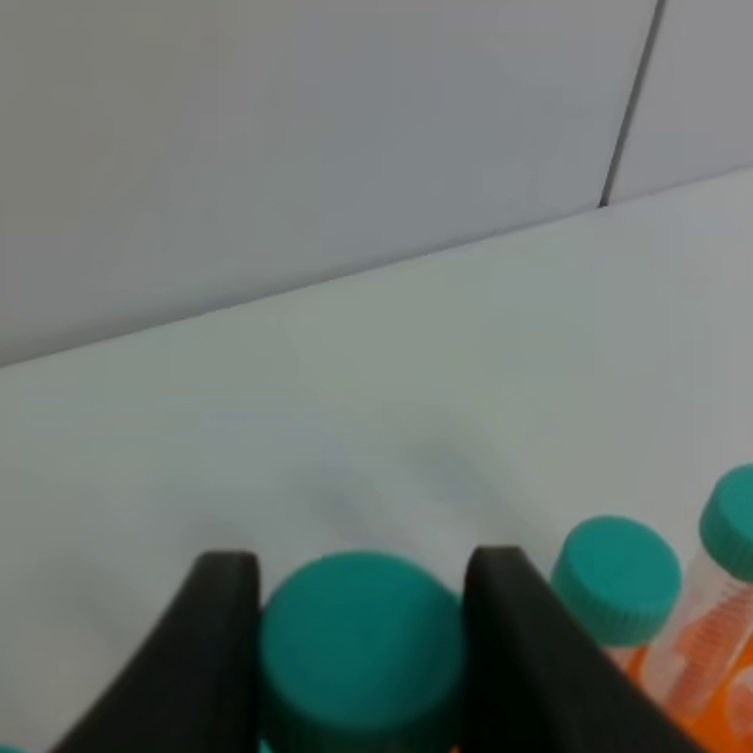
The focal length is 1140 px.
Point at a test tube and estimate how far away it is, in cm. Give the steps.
Pixel: (362, 672)
Endpoints: (262, 675), (462, 675)
Span in pixels = 462 - 262 = 200 px
True span ~ 1.8 cm
Distance from the camera = focal length * true span / span in pixels = 1140 * 1.8 / 200 = 10.3 cm
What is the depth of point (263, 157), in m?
0.39
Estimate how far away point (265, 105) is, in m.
0.37
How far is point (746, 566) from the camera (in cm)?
21.2
